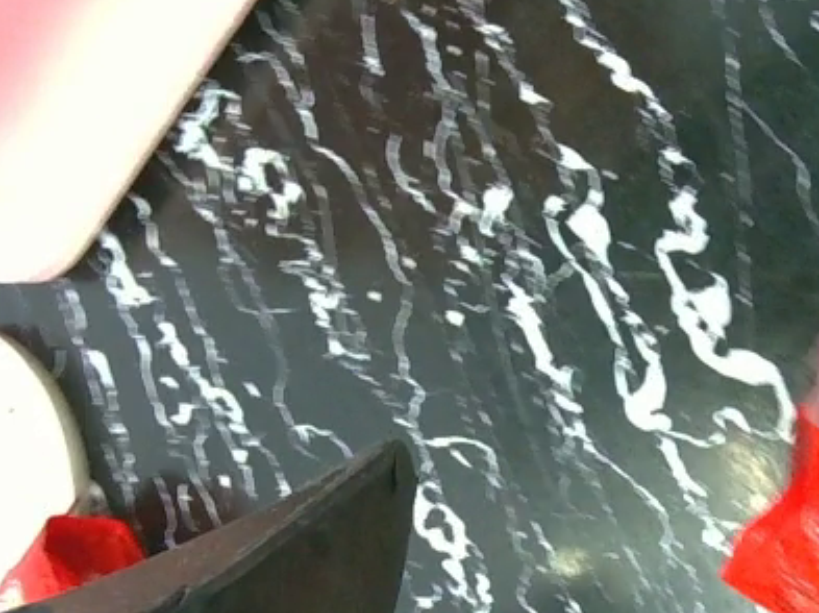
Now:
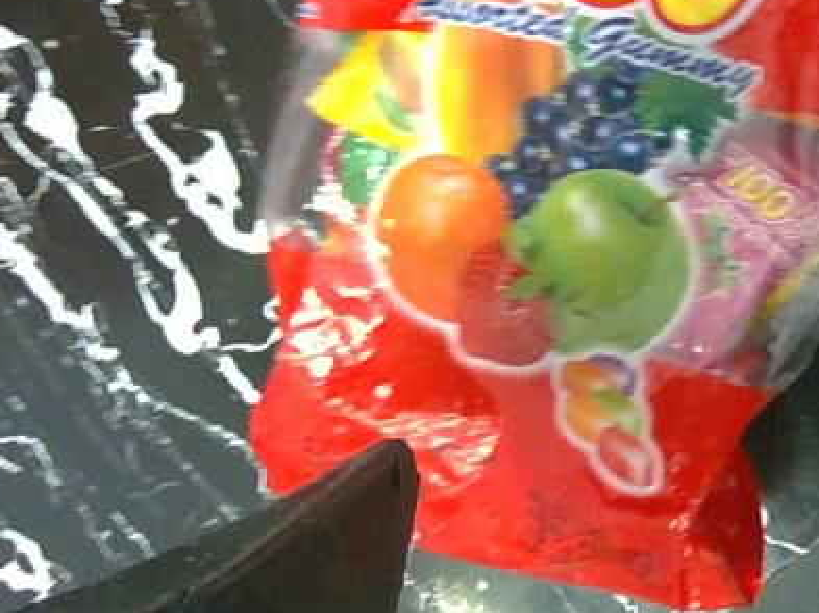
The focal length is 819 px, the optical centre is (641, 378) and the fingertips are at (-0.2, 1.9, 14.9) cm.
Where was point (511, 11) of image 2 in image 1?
out of view
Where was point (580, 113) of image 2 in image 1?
out of view
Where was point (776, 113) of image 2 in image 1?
out of view
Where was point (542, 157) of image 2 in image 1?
out of view
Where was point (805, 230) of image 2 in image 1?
out of view
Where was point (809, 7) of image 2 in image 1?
out of view
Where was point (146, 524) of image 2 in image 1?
[556, 537]
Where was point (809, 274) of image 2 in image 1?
out of view
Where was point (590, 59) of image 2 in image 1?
out of view
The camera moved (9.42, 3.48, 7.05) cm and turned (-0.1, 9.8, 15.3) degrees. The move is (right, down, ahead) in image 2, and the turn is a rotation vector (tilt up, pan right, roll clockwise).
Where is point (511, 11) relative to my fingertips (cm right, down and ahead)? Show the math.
In image 1: out of view, so can't triangulate
Depth ≈ 15.9 cm
Right of the camera = (x - centre x) × depth / focal length = (511 - 641) × 15.9 / 819 = -2.5 cm
Down from the camera = (y - centre y) × depth / focal length = (11 - 378) × 15.9 / 819 = -7.1 cm
Offset = (right, down, depth) - fingertips = (-2.5, -7.1, 15.9) - (-0.2, 1.9, 14.9) = (-2.3, -9.0, 1.0) cm
Between the fingers? no
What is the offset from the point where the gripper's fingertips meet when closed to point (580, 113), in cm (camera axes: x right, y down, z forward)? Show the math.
In image 1: out of view, so can't triangulate
Depth ≈ 15.7 cm
Right of the camera = (x - centre x) × depth / focal length = (580 - 641) × 15.7 / 819 = -1.2 cm
Down from the camera = (y - centre y) × depth / focal length = (113 - 378) × 15.7 / 819 = -5.1 cm
Offset = (right, down, depth) - fingertips = (-1.2, -5.1, 15.7) - (-0.2, 1.9, 14.9) = (-1.0, -7.0, 0.8) cm
Between the fingers? no
